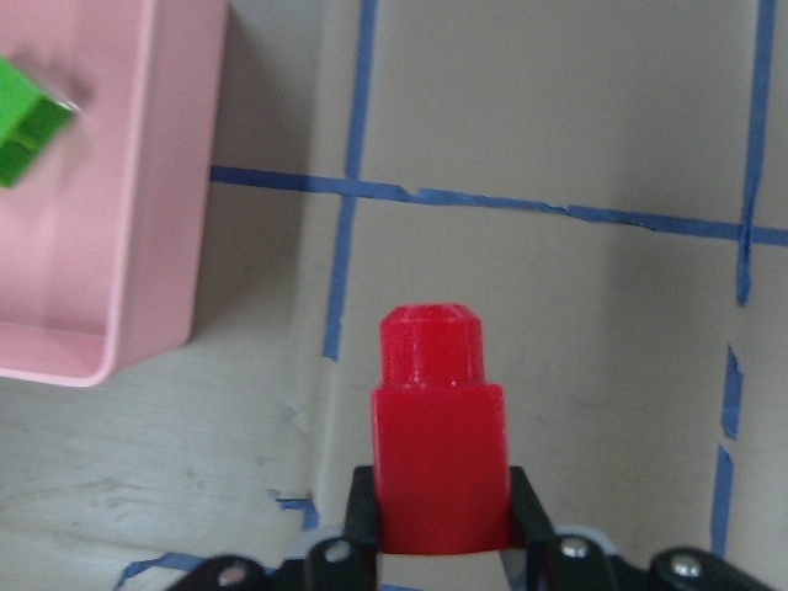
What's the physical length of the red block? approximately 6.2 cm
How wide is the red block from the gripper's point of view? approximately 3.3 cm
